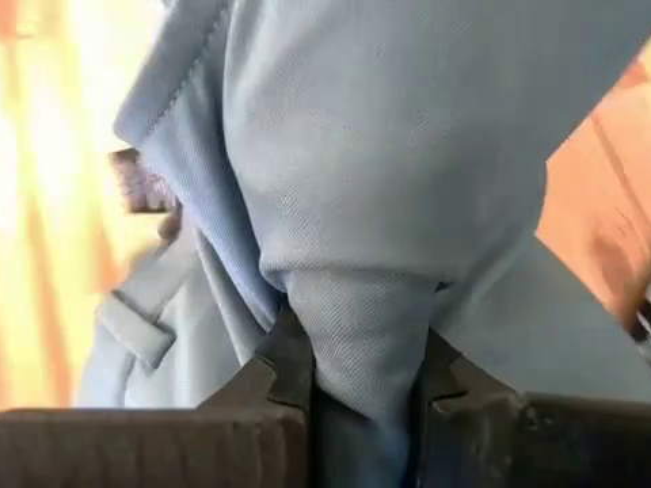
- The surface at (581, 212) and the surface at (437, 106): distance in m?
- roughly 0.24 m
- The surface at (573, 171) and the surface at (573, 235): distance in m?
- roughly 0.04 m
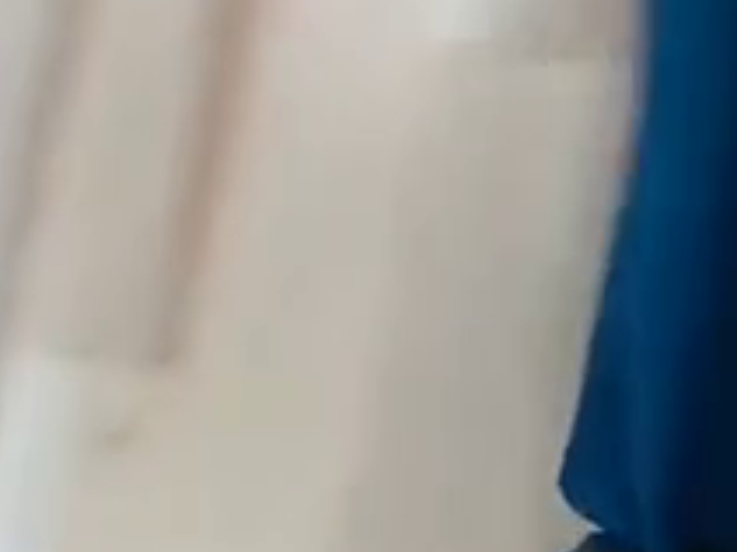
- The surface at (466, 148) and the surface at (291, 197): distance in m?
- roughly 0.04 m
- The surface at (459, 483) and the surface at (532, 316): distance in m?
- roughly 0.04 m
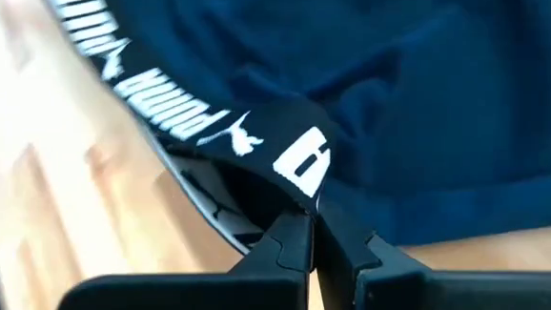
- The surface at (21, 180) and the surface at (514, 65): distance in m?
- roughly 0.36 m
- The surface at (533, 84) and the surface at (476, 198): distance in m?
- roughly 0.05 m
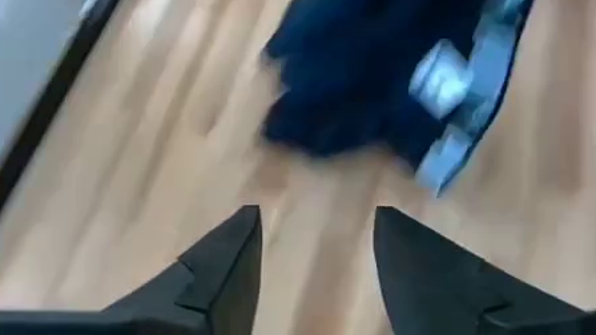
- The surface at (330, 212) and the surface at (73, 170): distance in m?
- roughly 0.28 m
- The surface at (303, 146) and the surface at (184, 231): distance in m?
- roughly 0.15 m
